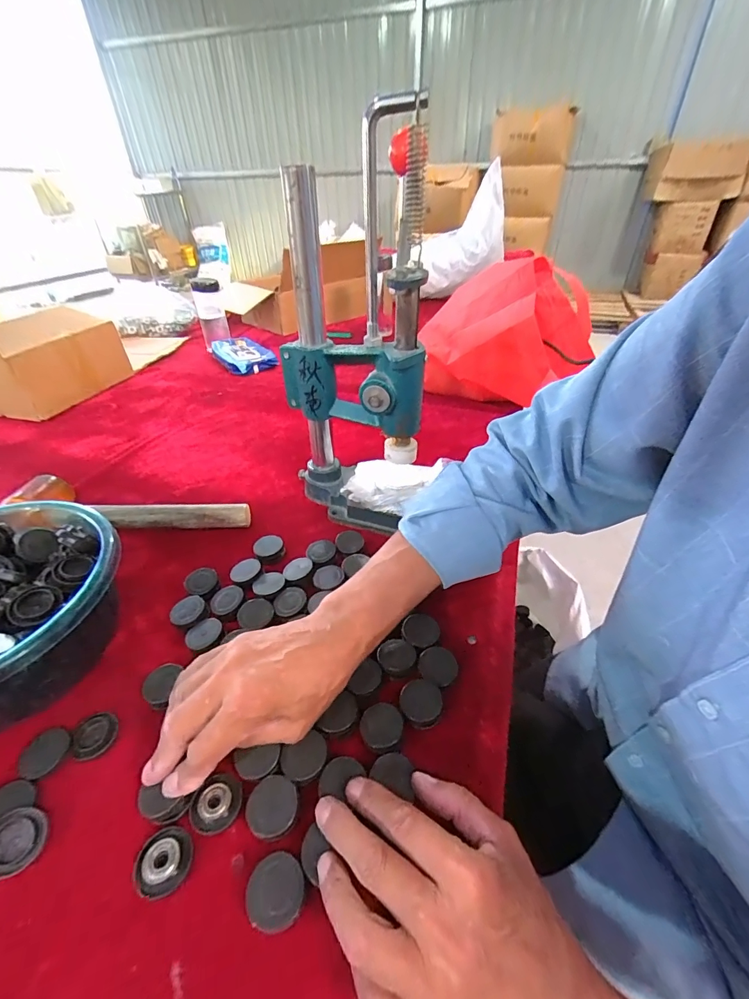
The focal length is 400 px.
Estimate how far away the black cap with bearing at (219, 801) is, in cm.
26.7
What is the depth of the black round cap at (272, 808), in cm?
26.3
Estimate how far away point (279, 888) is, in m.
0.224
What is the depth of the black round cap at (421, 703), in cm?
31.6
